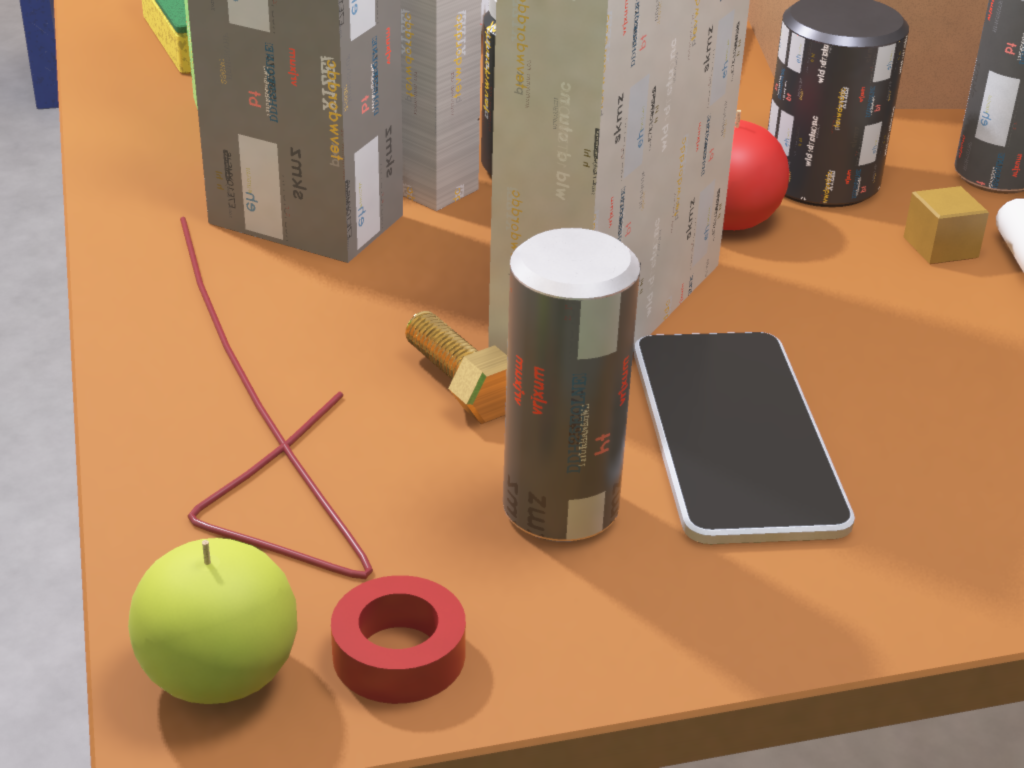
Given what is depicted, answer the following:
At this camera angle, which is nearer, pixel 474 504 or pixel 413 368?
pixel 474 504

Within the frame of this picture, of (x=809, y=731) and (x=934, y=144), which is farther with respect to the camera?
(x=934, y=144)

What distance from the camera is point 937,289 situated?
88.6 centimetres

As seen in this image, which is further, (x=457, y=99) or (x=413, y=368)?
(x=457, y=99)

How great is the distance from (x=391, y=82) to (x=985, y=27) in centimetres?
36.1

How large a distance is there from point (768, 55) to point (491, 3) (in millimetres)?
293

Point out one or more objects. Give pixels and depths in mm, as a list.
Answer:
- can (836, 97): 917 mm

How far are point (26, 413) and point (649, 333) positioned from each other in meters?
1.656

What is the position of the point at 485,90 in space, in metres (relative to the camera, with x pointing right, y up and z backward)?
(-0.016, 0.177, -0.950)

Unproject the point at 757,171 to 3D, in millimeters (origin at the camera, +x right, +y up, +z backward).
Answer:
(140, 121, -895)

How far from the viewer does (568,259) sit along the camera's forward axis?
2.091ft

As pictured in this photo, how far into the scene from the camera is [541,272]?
62.8cm

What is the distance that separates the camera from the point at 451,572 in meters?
0.680

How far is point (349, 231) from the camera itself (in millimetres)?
881

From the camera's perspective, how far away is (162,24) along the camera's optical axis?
43.88 inches

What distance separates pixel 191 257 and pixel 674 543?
1.131ft

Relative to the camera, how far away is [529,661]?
63.7 centimetres

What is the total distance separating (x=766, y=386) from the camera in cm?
78.8
